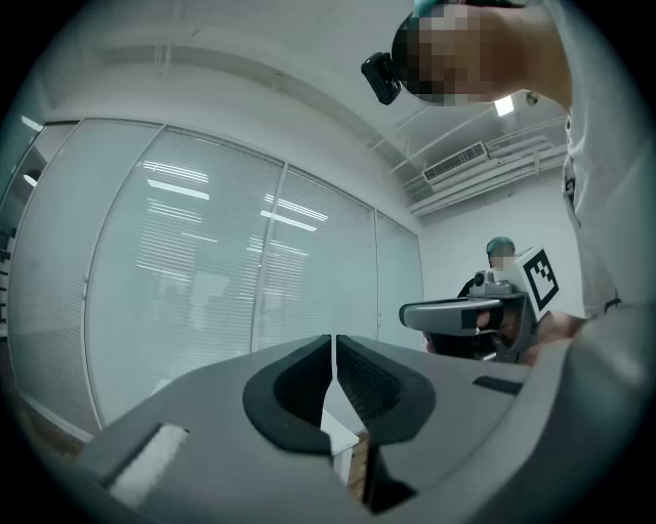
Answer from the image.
Measured from the camera, the spot at column 392, row 150 is 6.8 feet away.
The image puts the spot at column 232, row 183 at a depth of 3.0 feet.
For the spot at column 227, row 344 versus the spot at column 420, row 336, closer to the camera is the spot at column 227, row 344.
Looking through the camera, the spot at column 323, row 274 is about 3.8 feet away.
